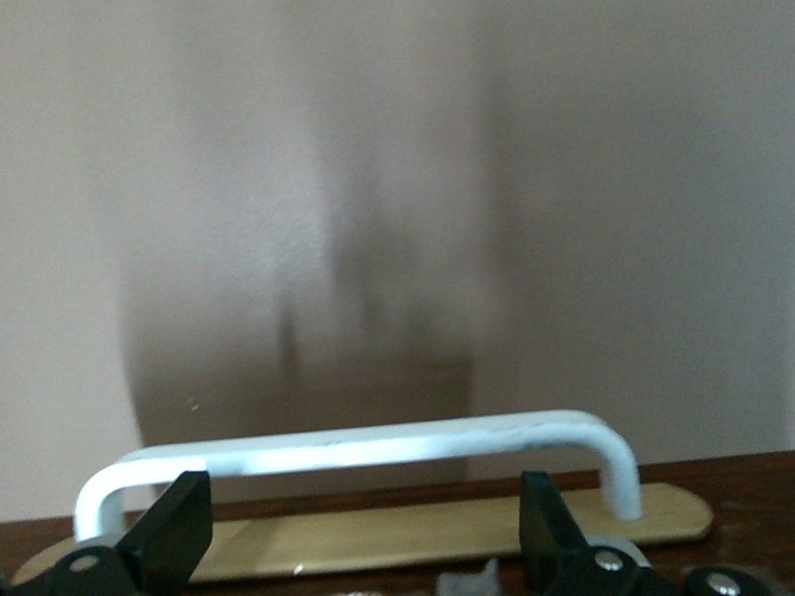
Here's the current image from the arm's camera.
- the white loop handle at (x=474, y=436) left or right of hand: right
